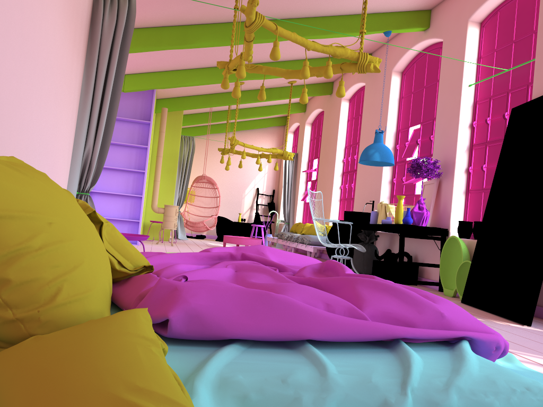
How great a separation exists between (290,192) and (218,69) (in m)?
5.59

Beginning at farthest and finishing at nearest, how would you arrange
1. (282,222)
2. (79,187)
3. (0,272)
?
(282,222) > (79,187) > (0,272)

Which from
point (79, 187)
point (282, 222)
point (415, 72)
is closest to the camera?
point (79, 187)

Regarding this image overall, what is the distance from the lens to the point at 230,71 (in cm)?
543

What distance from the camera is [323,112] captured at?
39.9 feet

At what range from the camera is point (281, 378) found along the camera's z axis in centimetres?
138

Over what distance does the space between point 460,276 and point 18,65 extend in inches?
190

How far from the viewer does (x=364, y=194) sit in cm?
875

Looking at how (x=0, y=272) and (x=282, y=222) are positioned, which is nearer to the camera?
(x=0, y=272)

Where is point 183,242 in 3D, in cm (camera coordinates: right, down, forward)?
(-211, 80, 1125)

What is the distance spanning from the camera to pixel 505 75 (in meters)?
5.71

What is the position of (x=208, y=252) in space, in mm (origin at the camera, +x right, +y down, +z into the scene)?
(-353, 245, 2645)

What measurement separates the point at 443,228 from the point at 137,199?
5.63 meters

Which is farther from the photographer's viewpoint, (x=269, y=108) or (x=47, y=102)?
(x=269, y=108)

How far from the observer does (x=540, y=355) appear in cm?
294

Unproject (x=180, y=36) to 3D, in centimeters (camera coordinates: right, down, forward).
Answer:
(-121, -228, 624)

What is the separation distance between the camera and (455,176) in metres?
6.15

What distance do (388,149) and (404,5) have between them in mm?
2087

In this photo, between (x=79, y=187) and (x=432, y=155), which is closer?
(x=79, y=187)

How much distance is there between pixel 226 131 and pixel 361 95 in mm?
3233

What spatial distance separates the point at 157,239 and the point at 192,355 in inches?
389

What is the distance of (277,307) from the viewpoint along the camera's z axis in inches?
64.2

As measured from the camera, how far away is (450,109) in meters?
6.36
